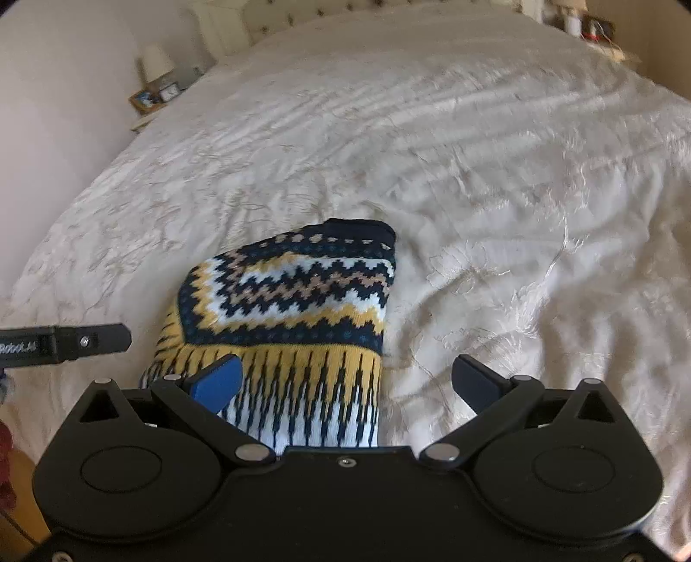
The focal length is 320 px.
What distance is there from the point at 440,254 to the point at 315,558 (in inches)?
11.33

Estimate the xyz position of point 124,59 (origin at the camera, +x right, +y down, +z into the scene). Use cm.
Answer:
(-137.1, -136.5, 122.0)

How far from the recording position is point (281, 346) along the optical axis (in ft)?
0.764

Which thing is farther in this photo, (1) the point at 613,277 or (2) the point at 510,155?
(2) the point at 510,155

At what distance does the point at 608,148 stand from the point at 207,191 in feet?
1.989

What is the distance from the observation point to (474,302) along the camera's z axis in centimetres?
25.9

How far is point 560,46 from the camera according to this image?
0.628 metres

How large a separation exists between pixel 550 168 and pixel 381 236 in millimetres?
238

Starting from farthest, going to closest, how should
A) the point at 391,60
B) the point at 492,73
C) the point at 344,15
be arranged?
the point at 344,15 > the point at 391,60 > the point at 492,73

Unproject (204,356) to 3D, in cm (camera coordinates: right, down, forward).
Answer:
(-11.8, 5.8, 23.8)

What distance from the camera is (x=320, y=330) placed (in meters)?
0.233

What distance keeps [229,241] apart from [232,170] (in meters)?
0.192

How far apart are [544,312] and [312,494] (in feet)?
0.850

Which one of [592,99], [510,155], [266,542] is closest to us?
[266,542]

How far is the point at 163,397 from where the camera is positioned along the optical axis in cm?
7.3

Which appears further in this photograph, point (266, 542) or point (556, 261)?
point (556, 261)

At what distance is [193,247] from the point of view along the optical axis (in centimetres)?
40.9

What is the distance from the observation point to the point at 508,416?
6.6 centimetres

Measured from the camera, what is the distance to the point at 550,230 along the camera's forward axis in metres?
0.280

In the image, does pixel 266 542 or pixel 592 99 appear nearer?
pixel 266 542

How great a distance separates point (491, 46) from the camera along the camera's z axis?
0.688 meters

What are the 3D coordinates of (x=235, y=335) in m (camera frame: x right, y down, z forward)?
(-0.094, 0.042, 0.251)

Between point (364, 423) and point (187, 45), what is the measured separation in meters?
2.116
